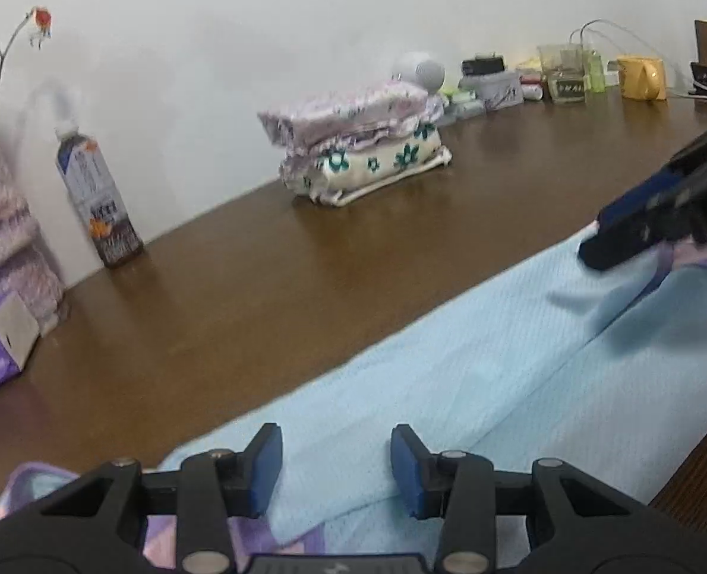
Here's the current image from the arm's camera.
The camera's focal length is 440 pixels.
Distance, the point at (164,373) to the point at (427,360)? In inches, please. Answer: 6.9
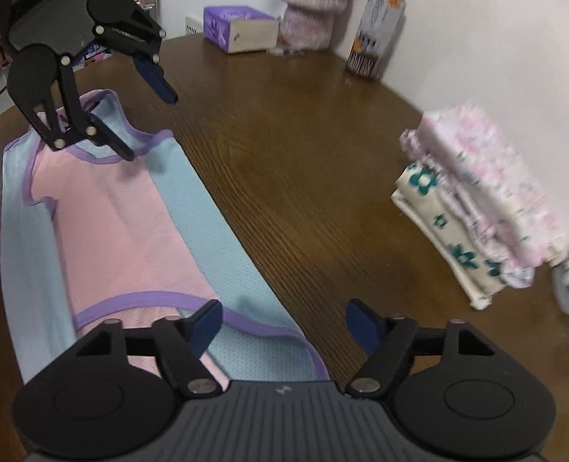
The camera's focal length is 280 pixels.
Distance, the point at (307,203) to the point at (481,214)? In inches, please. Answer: 6.3
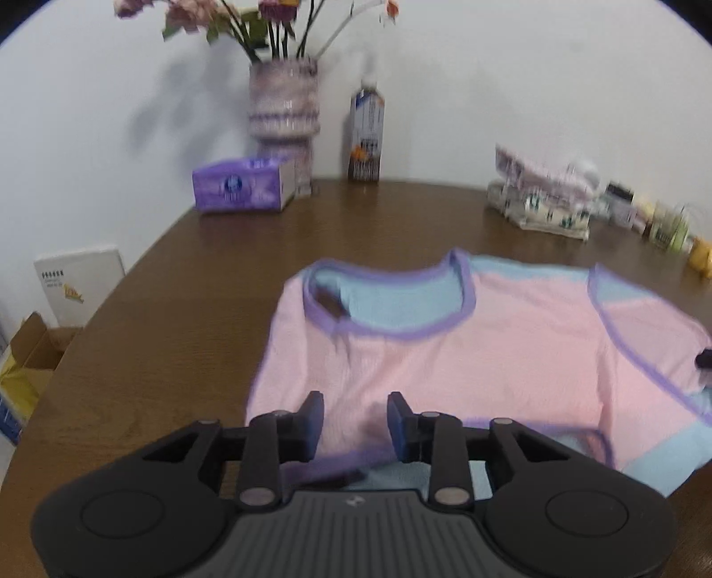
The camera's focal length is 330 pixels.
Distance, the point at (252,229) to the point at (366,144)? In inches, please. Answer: 11.8
